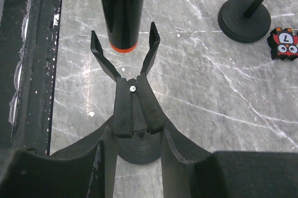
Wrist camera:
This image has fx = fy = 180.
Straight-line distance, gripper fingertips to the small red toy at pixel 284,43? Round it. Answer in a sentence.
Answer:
The distance separating the small red toy at pixel 284,43 from the fingertips is 0.40 metres.
